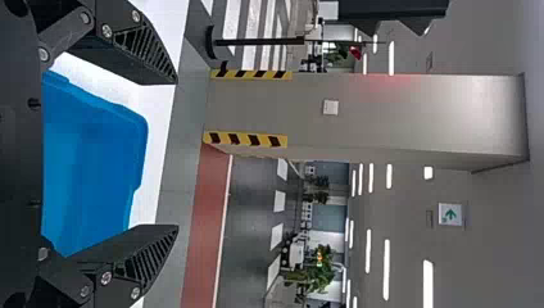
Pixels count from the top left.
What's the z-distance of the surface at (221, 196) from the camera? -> roughly 10.8ft
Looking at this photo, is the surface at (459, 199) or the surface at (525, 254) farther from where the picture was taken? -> the surface at (459, 199)
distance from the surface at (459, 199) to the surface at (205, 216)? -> roughly 9.4ft
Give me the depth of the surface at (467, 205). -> roughly 9.9ft
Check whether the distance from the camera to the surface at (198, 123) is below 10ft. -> yes
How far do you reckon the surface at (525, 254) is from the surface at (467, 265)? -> roughly 2.8ft
